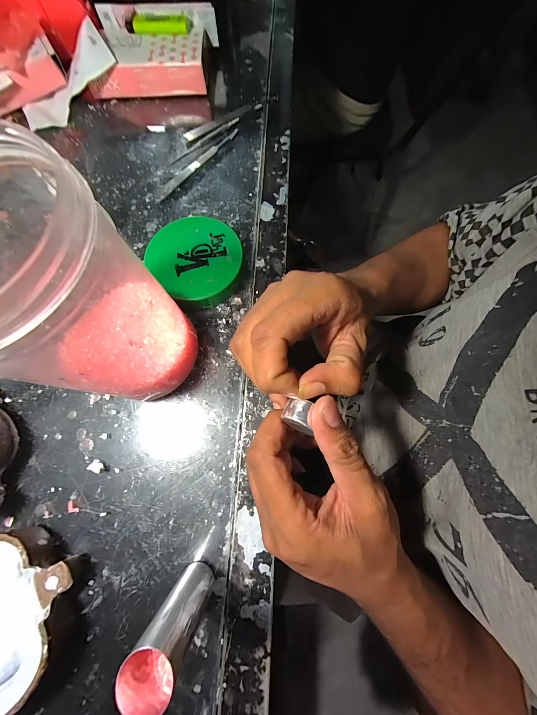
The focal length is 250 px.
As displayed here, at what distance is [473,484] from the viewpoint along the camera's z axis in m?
0.161

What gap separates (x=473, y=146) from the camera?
49.30 inches

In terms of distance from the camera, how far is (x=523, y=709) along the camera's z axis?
0.177 metres

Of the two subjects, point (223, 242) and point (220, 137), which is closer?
point (223, 242)

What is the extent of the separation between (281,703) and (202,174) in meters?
1.341

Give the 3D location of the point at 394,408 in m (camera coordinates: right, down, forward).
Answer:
(0.124, 0.051, 0.244)

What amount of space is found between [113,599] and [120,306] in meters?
0.214

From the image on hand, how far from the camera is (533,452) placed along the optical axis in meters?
0.138

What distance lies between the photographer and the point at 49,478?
20.1cm

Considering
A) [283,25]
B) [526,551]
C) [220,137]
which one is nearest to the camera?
[526,551]

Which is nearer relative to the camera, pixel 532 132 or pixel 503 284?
pixel 503 284

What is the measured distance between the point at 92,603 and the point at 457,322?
0.345 meters

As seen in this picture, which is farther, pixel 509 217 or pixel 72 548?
pixel 509 217

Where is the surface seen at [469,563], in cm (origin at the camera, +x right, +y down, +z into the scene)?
(12.4, 12.8, 15.3)

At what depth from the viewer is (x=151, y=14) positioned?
1.017ft

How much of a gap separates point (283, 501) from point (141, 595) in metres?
0.145

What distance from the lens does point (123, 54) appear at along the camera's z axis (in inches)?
12.04

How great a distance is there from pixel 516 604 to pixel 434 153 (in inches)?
72.73

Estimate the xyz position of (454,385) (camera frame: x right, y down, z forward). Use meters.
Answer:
(0.139, 0.021, 0.186)

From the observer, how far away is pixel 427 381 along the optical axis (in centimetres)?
20.8

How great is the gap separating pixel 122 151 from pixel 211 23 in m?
0.213

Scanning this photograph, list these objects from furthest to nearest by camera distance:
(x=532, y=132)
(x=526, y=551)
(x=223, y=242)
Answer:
(x=532, y=132) → (x=223, y=242) → (x=526, y=551)

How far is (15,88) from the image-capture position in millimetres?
307
